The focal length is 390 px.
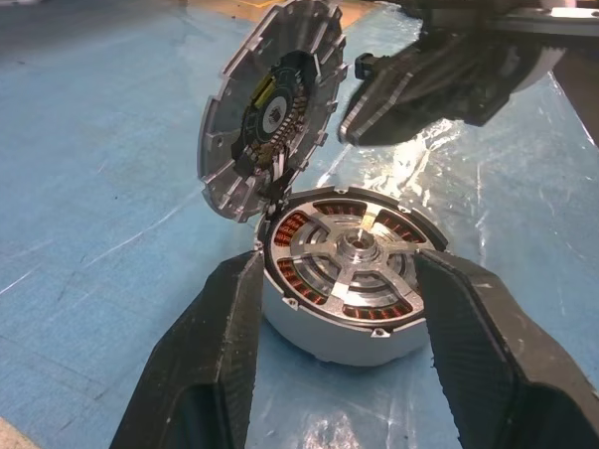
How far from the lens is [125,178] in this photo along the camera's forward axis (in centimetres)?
24.6

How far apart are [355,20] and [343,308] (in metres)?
0.678

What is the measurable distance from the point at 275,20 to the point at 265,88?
0.081ft

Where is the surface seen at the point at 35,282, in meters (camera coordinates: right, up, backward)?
(-0.120, -0.027, -0.176)

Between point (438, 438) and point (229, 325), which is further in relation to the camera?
point (438, 438)

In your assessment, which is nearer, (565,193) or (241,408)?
(241,408)

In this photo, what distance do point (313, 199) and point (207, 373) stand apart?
13.9 cm

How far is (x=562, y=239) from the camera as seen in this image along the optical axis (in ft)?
0.860

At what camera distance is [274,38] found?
0.439 ft

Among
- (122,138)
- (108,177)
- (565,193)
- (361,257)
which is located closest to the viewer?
(361,257)

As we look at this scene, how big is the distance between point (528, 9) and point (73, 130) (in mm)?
285

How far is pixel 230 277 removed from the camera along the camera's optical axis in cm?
8.4

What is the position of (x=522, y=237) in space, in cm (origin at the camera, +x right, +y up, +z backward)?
(14.5, -0.9, -25.5)

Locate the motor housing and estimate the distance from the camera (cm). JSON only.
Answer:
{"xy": [347, 327], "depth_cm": 14.3}

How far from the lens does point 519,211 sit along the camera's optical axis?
282 millimetres

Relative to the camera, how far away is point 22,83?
333 mm

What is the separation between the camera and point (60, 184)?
0.232 meters

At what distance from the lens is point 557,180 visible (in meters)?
0.332
